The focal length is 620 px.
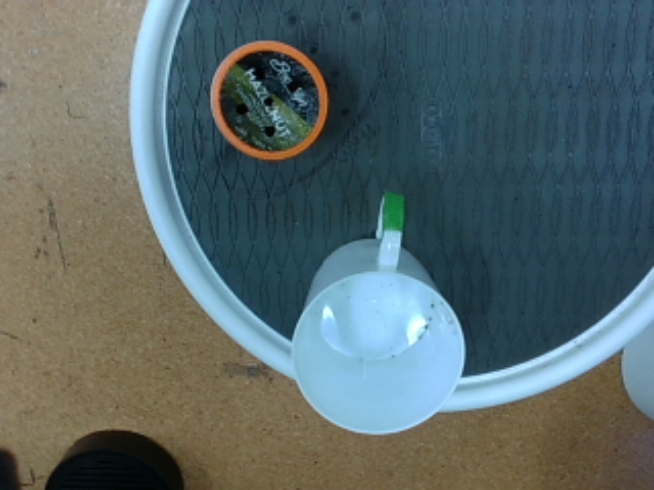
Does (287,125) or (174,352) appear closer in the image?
(287,125)

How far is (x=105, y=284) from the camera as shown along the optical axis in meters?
0.530

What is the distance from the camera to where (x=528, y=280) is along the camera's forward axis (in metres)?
0.337

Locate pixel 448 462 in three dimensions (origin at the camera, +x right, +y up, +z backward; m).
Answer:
(0.101, -0.199, -0.570)

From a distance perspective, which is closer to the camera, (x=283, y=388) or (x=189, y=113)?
(x=189, y=113)

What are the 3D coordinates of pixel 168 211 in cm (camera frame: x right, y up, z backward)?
(-8.7, 1.7, -32.3)

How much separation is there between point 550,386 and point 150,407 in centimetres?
36.6

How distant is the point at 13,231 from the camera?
519mm

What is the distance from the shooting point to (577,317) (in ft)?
1.116

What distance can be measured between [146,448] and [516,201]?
0.405m

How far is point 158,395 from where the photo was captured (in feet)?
1.830

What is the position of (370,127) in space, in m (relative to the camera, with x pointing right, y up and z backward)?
(0.017, 0.059, -0.318)

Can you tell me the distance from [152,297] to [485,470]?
0.336m

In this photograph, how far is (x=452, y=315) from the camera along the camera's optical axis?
257mm

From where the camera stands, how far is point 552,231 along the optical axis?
329 millimetres

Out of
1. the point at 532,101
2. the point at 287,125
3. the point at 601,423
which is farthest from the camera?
the point at 601,423

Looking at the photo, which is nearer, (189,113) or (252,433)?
(189,113)

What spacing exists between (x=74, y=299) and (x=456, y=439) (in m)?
0.356

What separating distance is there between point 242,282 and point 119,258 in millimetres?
225

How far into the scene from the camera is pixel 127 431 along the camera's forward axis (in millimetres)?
568

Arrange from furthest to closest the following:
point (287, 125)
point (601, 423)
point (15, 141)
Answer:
point (601, 423) → point (15, 141) → point (287, 125)

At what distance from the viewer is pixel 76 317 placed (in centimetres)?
53.9

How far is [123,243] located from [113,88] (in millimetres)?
125
